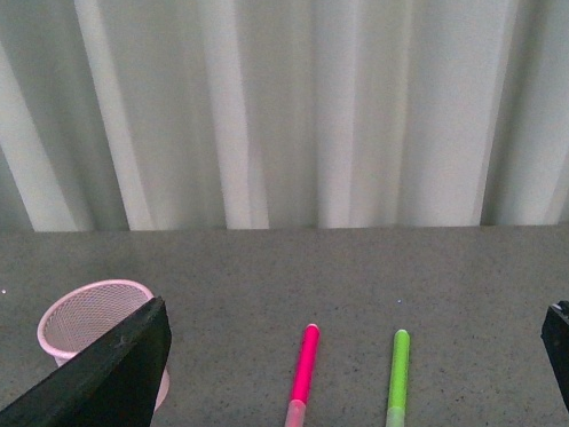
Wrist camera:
Q: How far is the spot at pixel column 564, row 152 from where the picture was taken? Give it in cm.
A: The range from the camera to the spot at pixel column 564, row 152 is 58.6 cm.
Q: How far off is the spot at pixel column 492, row 89 from the spot at pixel column 251, row 257? Give it in cm.
A: The straight-line distance between the spot at pixel column 251, row 257 and the spot at pixel column 492, row 89 is 37.7 cm.
Q: What's the distance to the spot at pixel column 37, row 411 from the camera position? Give it in cm.
A: The spot at pixel column 37, row 411 appears at a camera distance of 6.8 cm.
Q: Give an estimate of the distance between the spot at pixel column 471, row 285 and the spot at pixel column 168, row 370. Give it in cm.
A: The direct distance between the spot at pixel column 471, row 285 and the spot at pixel column 168, row 370 works out to 36.0 cm.
Q: Using depth, how far is the spot at pixel column 564, row 152 from the spot at pixel column 37, row 411? Give it in cm.
A: In the real scene, the spot at pixel column 564, row 152 and the spot at pixel column 37, row 411 are separated by 67.1 cm, point to point.
Q: What's the range from the camera to the spot at pixel column 492, row 89? Give it in cm.
A: From where the picture was taken, the spot at pixel column 492, row 89 is about 54.8 cm away.
Q: What's the camera depth reading for the spot at pixel column 471, row 285? Give it in cm.
A: From where the picture was taken, the spot at pixel column 471, row 285 is about 54.5 cm away.
